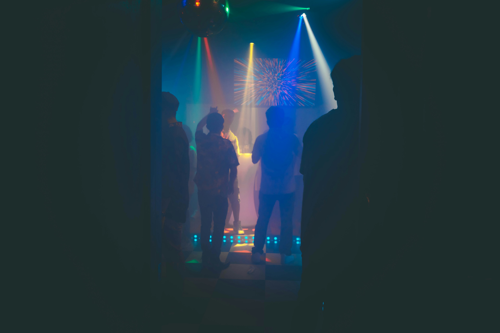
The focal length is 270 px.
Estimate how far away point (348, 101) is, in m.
2.05
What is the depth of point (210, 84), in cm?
289.7
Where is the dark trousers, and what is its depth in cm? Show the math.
Position in the image: (219, 220)
Opposite edges: (211, 193), (214, 256)
Apparent size = √((214 − 211)² + (256 − 193)²) = 63 px
Actual size ≈ 71.2 cm
Depth = focal length × actual size ÷ apparent size = 270 × 71.2 ÷ 63 = 305.1 cm
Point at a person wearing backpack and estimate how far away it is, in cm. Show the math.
Position in the image: (275, 182)
Opposite edges: (277, 108), (281, 262)
Apparent size = √((281 − 277)² + (262 − 108)²) = 154 px
Actual size ≈ 162.3 cm
Depth = focal length × actual size ÷ apparent size = 270 × 162.3 ÷ 154 = 284.6 cm
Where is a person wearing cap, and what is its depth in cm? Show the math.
Position in the image: (173, 190)
Opposite edges: (172, 94), (176, 298)
Apparent size = √((176 − 172)² + (298 − 94)²) = 204 px
Actual size ≈ 202.0 cm
Depth = focal length × actual size ÷ apparent size = 270 × 202.0 ÷ 204 = 267.4 cm
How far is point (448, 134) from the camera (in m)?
1.60
